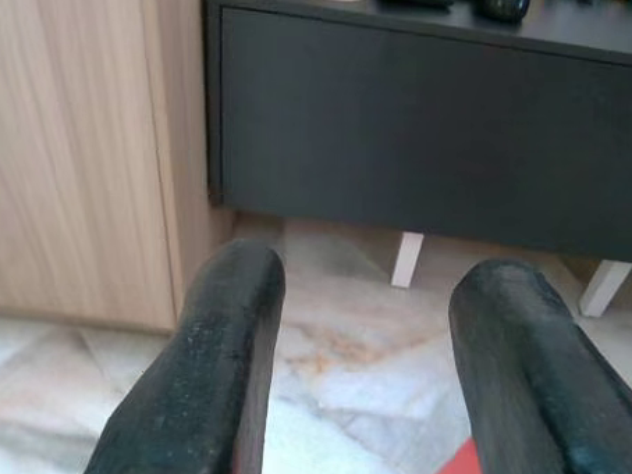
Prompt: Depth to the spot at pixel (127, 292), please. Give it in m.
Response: 0.859 m

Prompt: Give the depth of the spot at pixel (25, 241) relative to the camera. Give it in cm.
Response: 81.0 cm

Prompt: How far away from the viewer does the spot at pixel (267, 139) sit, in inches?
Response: 34.0 in

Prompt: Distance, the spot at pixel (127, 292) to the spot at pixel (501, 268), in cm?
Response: 82.9 cm

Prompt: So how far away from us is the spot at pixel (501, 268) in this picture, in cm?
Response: 9.8 cm

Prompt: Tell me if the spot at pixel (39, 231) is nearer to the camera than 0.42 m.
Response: Nope

